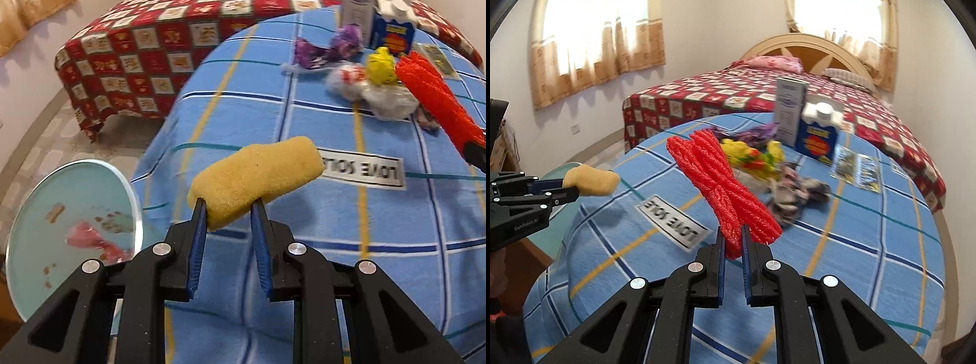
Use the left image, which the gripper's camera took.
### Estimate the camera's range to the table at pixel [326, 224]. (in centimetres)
15.5 centimetres.

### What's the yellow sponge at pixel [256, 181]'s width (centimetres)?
About 3.1 centimetres across.

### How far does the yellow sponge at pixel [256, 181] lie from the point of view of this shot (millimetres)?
Depth: 117 millimetres.

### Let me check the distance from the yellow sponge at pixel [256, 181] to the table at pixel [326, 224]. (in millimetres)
roughly 79 millimetres

